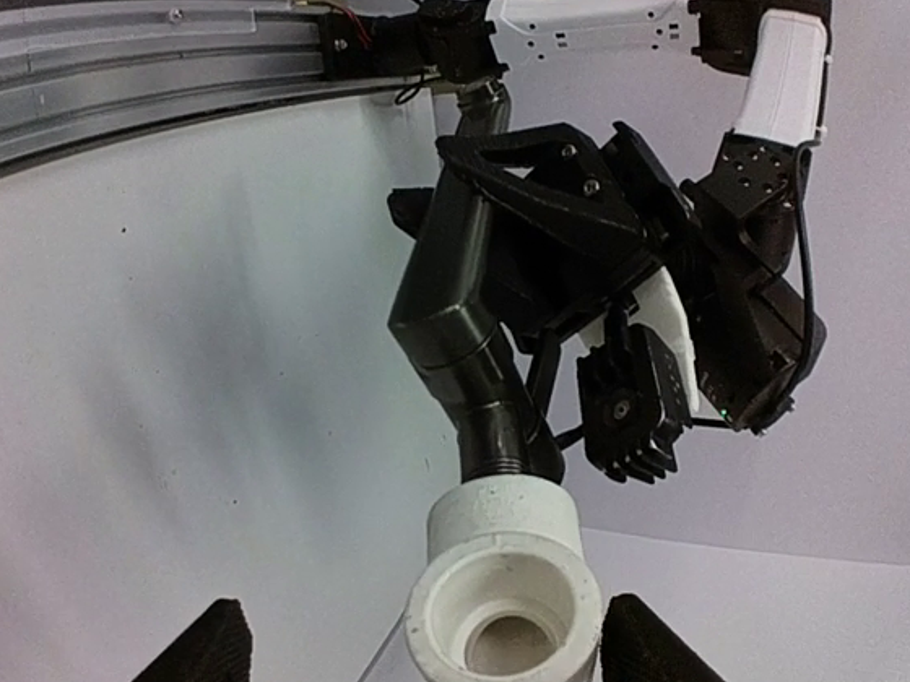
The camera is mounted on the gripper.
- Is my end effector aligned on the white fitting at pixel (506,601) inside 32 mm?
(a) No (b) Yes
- b
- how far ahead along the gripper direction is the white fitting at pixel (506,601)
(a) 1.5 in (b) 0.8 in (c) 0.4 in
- c
